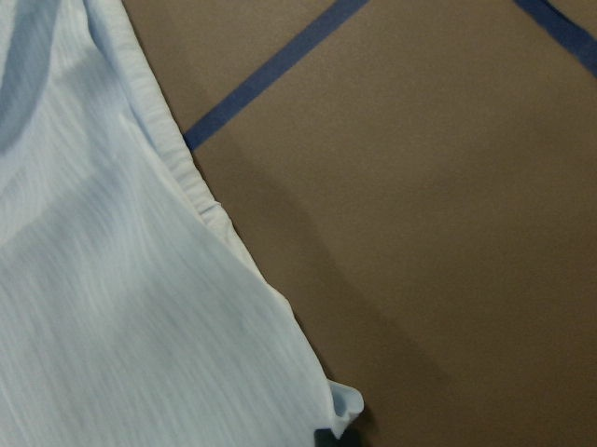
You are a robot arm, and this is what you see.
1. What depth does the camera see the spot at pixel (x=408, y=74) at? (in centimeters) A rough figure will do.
approx. 18 cm
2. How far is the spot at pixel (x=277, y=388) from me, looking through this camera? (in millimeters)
approx. 168 mm
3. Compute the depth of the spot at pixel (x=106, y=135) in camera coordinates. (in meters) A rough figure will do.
approx. 0.20 m
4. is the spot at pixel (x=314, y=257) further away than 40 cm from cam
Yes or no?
no
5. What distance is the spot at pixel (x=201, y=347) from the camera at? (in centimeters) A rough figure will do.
approx. 18 cm
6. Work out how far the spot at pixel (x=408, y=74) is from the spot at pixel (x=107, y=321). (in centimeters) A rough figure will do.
approx. 17 cm
